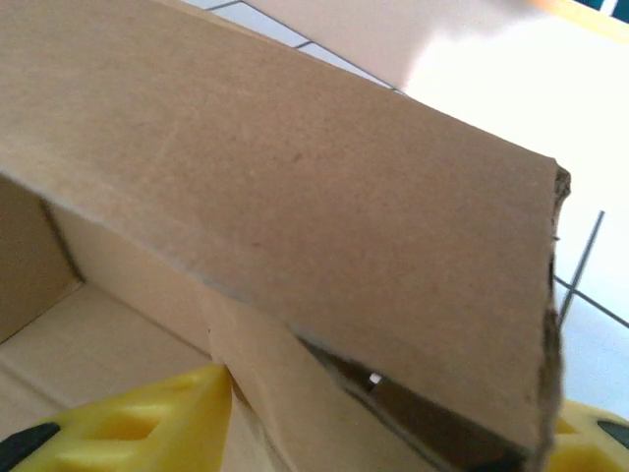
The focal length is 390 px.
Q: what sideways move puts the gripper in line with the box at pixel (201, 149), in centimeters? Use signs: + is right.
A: -2.3
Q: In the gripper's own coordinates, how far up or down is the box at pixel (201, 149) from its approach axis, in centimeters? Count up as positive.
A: 5.5
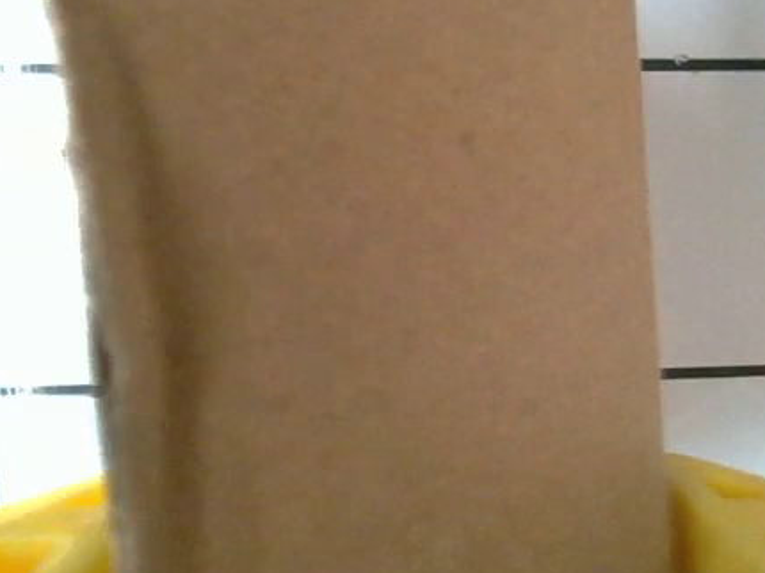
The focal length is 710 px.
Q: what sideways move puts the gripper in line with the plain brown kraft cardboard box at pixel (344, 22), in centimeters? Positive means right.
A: -0.7
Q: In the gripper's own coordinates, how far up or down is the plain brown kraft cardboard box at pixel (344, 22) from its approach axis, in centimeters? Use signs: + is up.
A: 6.1
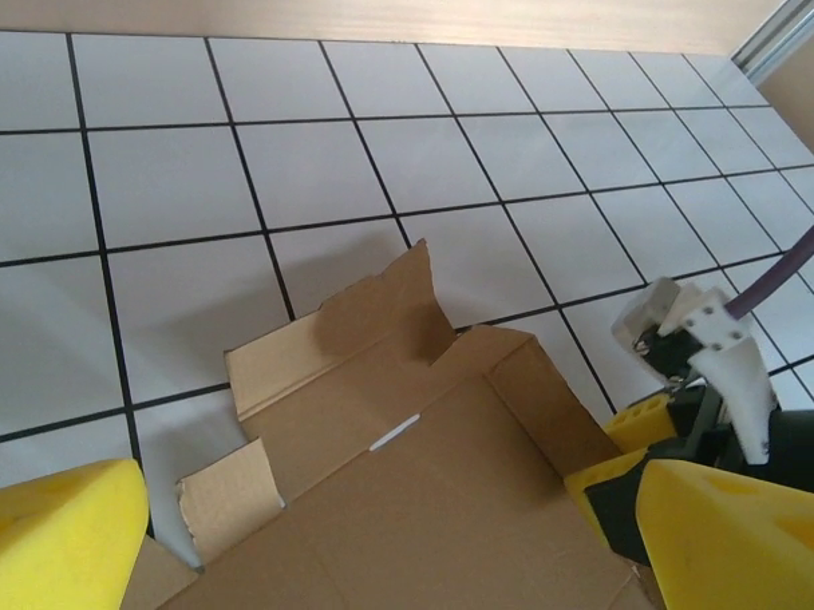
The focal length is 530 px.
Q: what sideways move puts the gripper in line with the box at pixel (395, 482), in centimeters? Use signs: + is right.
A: 0.5
